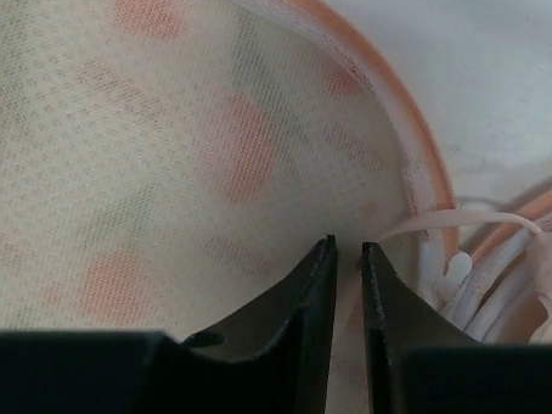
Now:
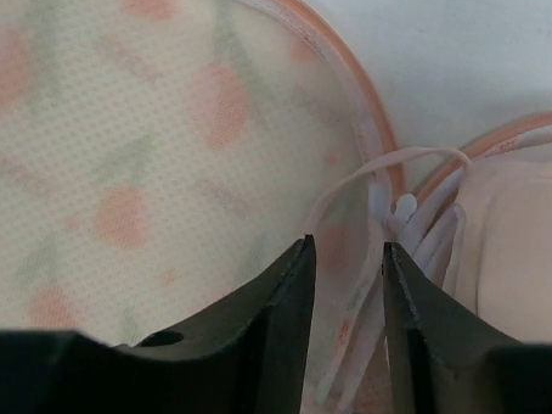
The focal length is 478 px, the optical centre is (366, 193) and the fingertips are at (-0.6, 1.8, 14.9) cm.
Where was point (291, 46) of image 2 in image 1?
[331, 77]
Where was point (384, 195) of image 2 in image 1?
[436, 255]
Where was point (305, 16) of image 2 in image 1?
[352, 42]
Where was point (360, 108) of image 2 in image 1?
[412, 155]
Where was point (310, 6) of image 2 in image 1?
[359, 30]
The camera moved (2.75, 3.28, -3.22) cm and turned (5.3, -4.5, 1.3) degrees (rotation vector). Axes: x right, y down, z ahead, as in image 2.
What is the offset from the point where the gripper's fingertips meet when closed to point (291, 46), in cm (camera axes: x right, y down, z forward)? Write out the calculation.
Same point in image 1: (331, 77)
Lens distortion: small
Without the rotation = (331, 77) rotated by (-5.3, 4.5, -1.3) degrees = (367, 124)
Shift in y = 124 − 46 = 78 px
Pixels from centre = 124 − 193 = -69 px
Depth = (focal length × move down − pixels from centre × move ahead) / shift = (478 × 3.28 − (-69) × (-3.22)) / 78 = (1567.84 − 222.18) / 78 = 1345.66 / 78 = 17.3 cm
Right of the camera = (x − centre x) × depth / focal length = (291 − 366) × 17.3 / 478 = -2.7 cm
Down from the camera = (y − centre y) × depth / focal length = (46 − 193) × 17.3 / 478 = -5.3 cm
From the fingertips = (right, down, depth) − fingertips = (-2.7, -5.3, 17.3) − (-0.6, 1.8, 14.9) = (-2.1, -7.1, 2.4) cm
Between the fingers? no
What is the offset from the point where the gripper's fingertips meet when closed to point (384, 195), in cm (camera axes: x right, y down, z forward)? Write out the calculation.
Same point in image 1: (436, 255)
Lens distortion: small
Without the rotation = (436, 255) rotated by (-5.3, 4.5, -1.3) degrees = (478, 300)
Shift in y = 300 − 195 = 105 px
Pixels from centre = 300 − 193 = 107 px
Depth = (focal length × move down − pixels from centre × move ahead) / shift = (478 × 3.28 − 107 × (-3.22)) / 105 = (1567.84 − (-344.54)) / 105 = 1912.38 / 105 = 18.2 cm
Right of the camera = (x − centre x) × depth / focal length = (384 − 366) × 18.2 / 478 = 0.7 cm
Down from the camera = (y − centre y) × depth / focal length = (195 − 193) × 18.2 / 478 = 0.1 cm
From the fingertips = (right, down, depth) − fingertips = (0.7, 0.1, 18.2) − (-0.6, 1.8, 14.9) = (1.3, -1.7, 3.3) cm
Between the fingers? no
